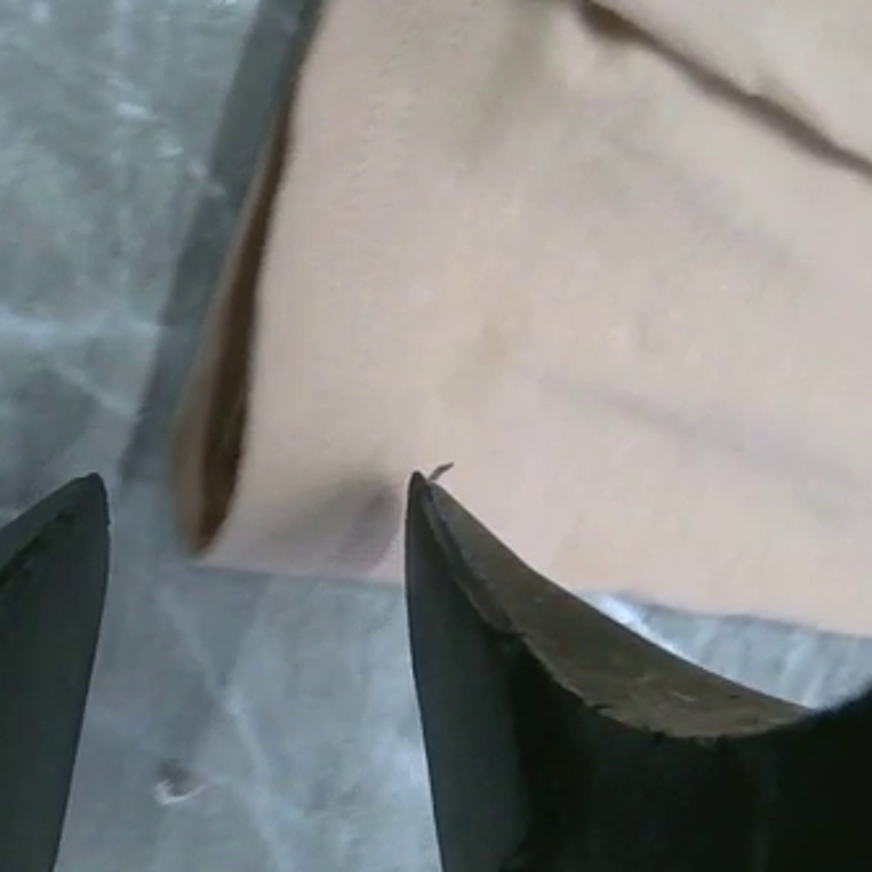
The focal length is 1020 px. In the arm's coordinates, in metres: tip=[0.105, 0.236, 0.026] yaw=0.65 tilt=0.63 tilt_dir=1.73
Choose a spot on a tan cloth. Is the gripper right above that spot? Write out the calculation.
Tan cloth: at (714, 369)
Spot straight below the gripper: (225, 467)
Error right in the image ~ 0.100 m
Error up in the image ~ 0.002 m
Image right, in the arm's axes = (cos(yaw), sin(yaw)) = (cos(0.65), sin(0.65)) = (0.796, 0.605)
Image up, in the arm's axes = (-sin(yaw), cos(yaw)) = (-0.605, 0.796)
Move = error right * image right + error up * image up = 0.100 * (0.796, 0.605) + 0.002 * (-0.605, 0.796) = (0.078, 0.062) m
New position = tip + move = (0.105, 0.236) + (0.078, 0.062) = (0.183, 0.298) m
Length of the move = sqrt(0.078**2 + 0.062**2) = 0.100 m
Lined up (within 0.02 m)? 0.100 >= 0.02, so no
